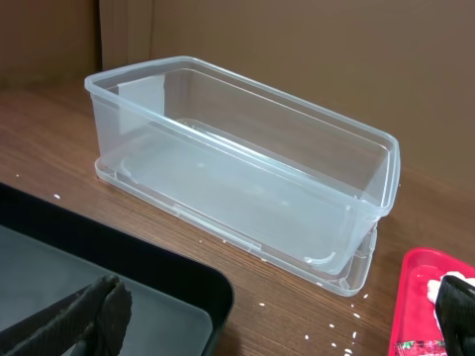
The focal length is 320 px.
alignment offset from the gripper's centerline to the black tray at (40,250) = 20.3 cm to the left, 9.8 cm down
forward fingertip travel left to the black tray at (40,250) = 14.0 cm
